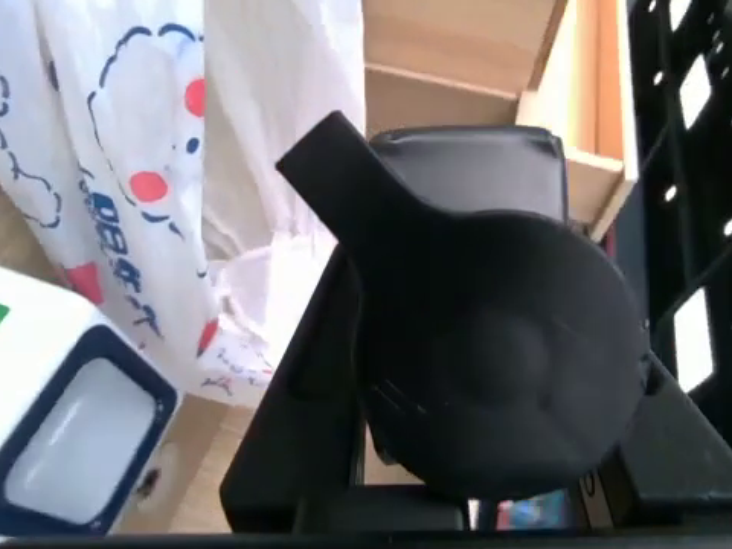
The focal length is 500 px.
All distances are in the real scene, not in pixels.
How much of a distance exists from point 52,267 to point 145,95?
0.141m

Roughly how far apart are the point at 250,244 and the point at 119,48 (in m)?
0.280

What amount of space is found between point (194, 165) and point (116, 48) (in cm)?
4.2

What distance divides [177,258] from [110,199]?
0.111ft

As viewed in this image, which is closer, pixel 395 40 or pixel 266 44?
pixel 266 44

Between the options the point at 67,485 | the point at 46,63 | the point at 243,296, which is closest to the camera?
the point at 46,63

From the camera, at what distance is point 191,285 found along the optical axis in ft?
0.752

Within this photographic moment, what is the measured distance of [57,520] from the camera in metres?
0.230

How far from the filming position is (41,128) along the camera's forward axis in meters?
0.188

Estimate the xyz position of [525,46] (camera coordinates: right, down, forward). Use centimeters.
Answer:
(20.8, -29.7, 63.7)

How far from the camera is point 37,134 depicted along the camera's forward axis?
190 mm

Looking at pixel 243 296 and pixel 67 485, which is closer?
pixel 67 485

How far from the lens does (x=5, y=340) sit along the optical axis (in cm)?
20.2

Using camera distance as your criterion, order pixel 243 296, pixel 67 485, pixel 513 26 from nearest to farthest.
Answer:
pixel 67 485 → pixel 243 296 → pixel 513 26

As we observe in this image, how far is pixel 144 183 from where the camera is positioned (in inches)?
7.58

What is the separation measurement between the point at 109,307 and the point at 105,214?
66 mm

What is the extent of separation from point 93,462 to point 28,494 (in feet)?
0.110

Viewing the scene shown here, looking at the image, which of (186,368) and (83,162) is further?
(186,368)

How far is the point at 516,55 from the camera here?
0.648m

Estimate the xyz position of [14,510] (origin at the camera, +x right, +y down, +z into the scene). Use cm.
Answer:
(-13.4, 9.0, 20.3)

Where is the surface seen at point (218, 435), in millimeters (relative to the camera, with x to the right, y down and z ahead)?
(-154, 170, 544)

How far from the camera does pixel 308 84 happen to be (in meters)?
0.291

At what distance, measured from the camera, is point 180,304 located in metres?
0.236
